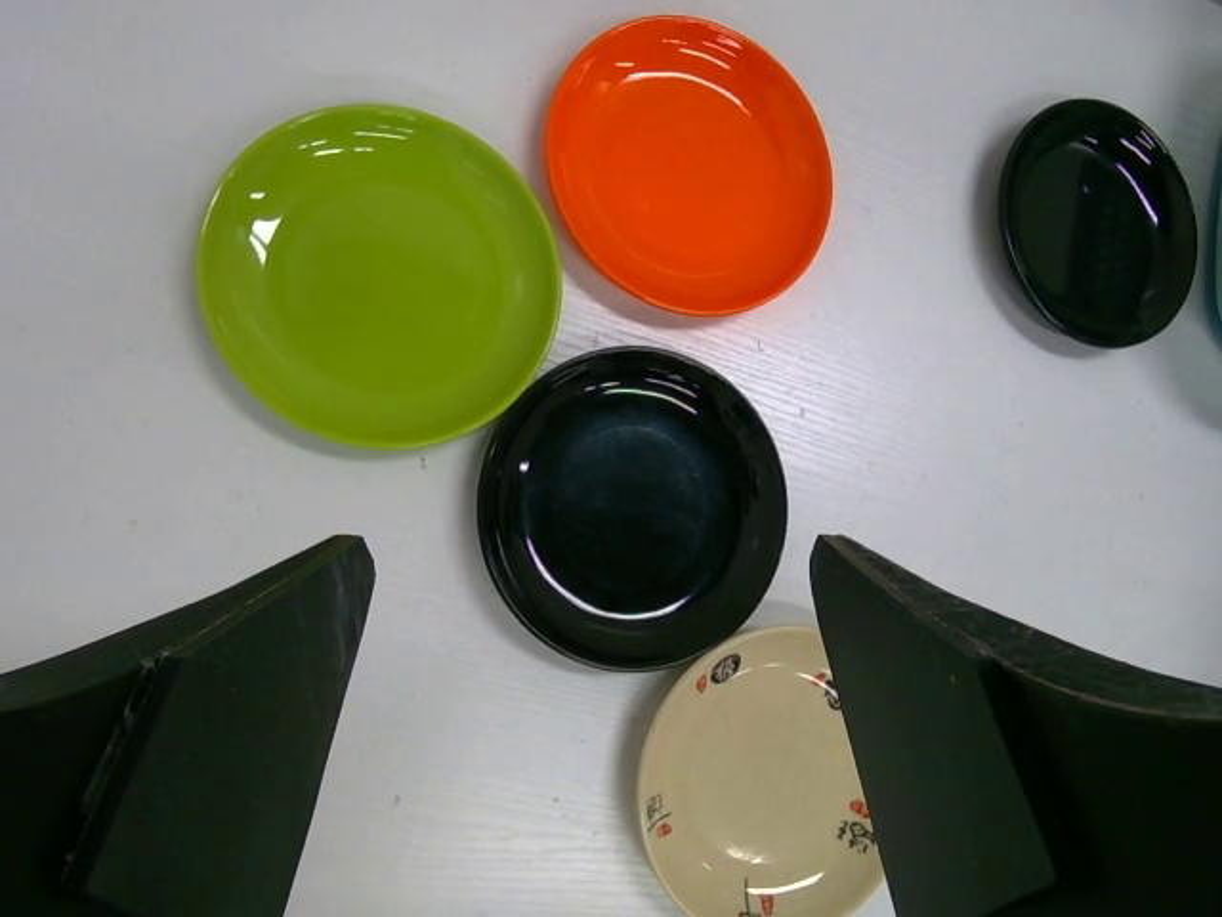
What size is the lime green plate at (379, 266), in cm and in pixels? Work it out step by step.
Real size ≈ 14.9 cm
Opposite edges: (217, 195), (543, 358)
Size in pixels = √((543 − 217)² + (358 − 195)²) = 364 px
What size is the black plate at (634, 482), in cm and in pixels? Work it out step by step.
Real size ≈ 14.8 cm
Opposite edges: (632, 348), (632, 669)
Size in pixels = 669 − 348 = 321 px
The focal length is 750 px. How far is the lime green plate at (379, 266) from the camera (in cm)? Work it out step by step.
Distance = focal length × real size ÷ size in pixels = 750 × 14.9 ÷ 364 = 30.7 cm
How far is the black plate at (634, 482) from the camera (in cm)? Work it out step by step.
Distance = focal length × real size ÷ size in pixels = 750 × 14.8 ÷ 321 = 34.6 cm
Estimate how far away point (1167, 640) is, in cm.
45.1
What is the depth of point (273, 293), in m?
0.314
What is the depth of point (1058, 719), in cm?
6.8
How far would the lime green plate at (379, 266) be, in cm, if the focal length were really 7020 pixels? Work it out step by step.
Distance = focal length × real size ÷ size in pixels = 7020 × 14.9 ÷ 364 = 287.4 cm
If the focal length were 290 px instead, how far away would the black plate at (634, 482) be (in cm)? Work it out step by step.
Distance = focal length × real size ÷ size in pixels = 290 × 14.8 ÷ 321 = 13.4 cm
